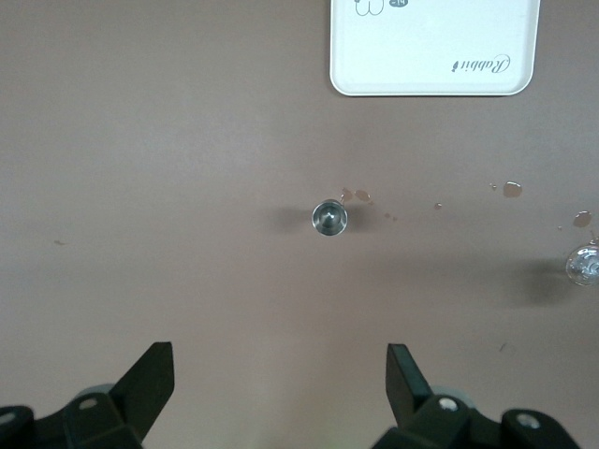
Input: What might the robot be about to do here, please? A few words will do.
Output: Possibly picking up a small object
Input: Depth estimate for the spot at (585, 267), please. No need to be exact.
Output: Close to 59 centimetres.
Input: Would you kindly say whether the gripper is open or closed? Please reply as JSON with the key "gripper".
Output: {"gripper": "open"}
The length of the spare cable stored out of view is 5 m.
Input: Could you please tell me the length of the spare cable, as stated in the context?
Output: The spare cable is 5 m long.
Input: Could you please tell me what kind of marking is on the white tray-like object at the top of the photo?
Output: Dark printed lettering and a drawing
